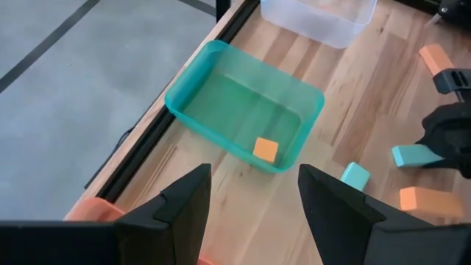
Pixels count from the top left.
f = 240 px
[request] Where does the teal bin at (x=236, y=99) sit, left or right, with respect to the gripper?
[reply] Left
[request] how far is the hand from the teal block at (x=355, y=176) at the finger tips
[reply] 272 millimetres
[request] With 300 millimetres more along my pointing direction, would I still be short of the small orange cube at (x=266, y=149)?
[reply] No
[request] Where is the small orange cube at (x=266, y=149) left-right relative to the gripper fingers, and how far?
[reply] 28 millimetres to the right
[request] distance camera the teal bin
[reply] 381 millimetres
